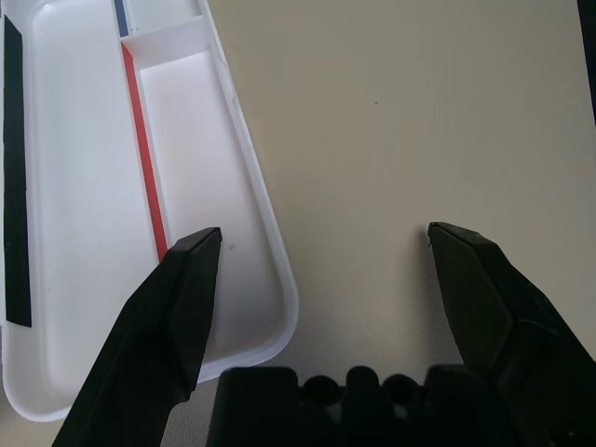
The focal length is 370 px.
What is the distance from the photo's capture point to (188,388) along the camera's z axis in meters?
0.088

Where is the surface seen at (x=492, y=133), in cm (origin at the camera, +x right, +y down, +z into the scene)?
(7.5, -3.5, 13.8)

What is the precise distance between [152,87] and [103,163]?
0.136 feet

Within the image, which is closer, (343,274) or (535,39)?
(343,274)

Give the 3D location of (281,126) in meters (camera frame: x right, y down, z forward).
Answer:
(-0.006, -0.039, 0.144)

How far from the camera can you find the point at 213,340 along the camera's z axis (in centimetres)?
12.4

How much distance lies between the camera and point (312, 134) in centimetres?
14.1

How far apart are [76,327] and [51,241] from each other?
0.036 metres

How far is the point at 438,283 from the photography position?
0.392ft

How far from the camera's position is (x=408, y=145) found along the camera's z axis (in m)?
0.136

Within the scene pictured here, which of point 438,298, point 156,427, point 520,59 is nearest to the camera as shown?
point 156,427

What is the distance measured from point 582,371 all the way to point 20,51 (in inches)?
9.04

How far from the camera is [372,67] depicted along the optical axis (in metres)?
0.151

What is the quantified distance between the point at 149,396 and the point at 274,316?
5.6 cm

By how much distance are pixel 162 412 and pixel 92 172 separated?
10.8 cm

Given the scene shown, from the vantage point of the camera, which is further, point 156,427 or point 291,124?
point 291,124

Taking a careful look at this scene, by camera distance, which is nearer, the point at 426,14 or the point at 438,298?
the point at 438,298

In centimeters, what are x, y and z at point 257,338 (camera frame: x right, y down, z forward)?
(-1.3, 3.9, 12.5)

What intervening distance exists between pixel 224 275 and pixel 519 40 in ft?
0.520

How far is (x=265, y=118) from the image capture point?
14.7cm

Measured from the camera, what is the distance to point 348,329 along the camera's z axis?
116mm

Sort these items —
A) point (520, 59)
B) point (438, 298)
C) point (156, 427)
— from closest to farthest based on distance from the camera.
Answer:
point (156, 427)
point (438, 298)
point (520, 59)

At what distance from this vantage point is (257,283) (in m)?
0.132
